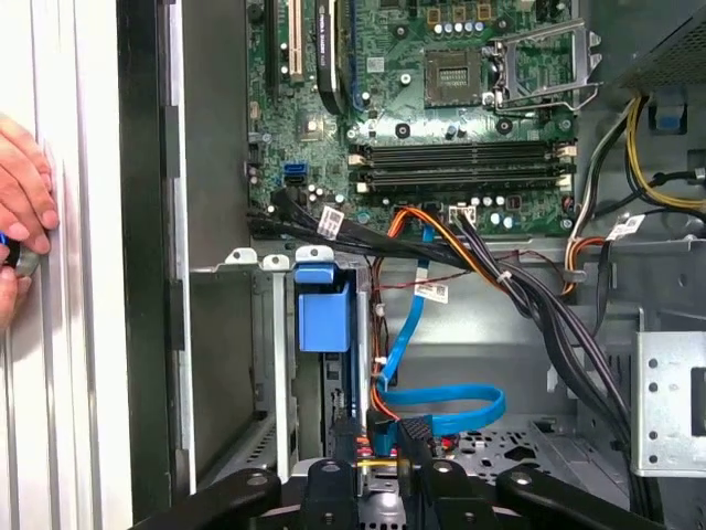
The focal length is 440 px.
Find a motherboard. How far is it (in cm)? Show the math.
Location: (386, 107)
Edges: (248, 118), (574, 118)
Size in the image = 574 - 248 = 326 px
True size ≈ 24.5 cm
Distance = focal length × true size / size in the image = 440 × 24.5 / 326 = 33.1 cm
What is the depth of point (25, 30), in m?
0.383
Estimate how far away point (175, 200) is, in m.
0.193
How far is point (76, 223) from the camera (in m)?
0.382
